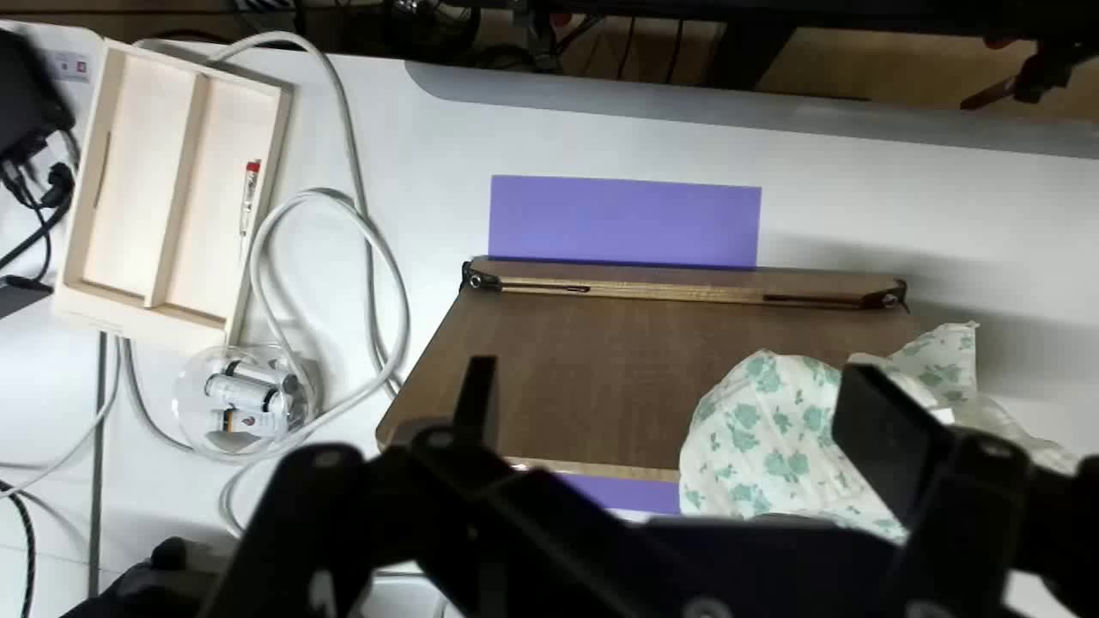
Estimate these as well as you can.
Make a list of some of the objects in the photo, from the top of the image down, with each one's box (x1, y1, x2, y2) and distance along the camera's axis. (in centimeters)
- wooden tray: [53, 40, 290, 353], 63.8 cm
- red and white pen: [239, 160, 261, 256], 64.3 cm
- purple paper sheet: [489, 176, 762, 268], 61.8 cm
- brown wooden board: [376, 287, 918, 481], 45.2 cm
- floral cloth: [680, 323, 1076, 539], 35.3 cm
- clear plastic container: [172, 346, 313, 461], 62.0 cm
- white battery: [222, 360, 300, 393], 63.0 cm
- white battery: [204, 374, 286, 415], 61.8 cm
- white battery: [208, 409, 287, 438], 64.7 cm
- purple paper sheet: [558, 473, 680, 515], 61.8 cm

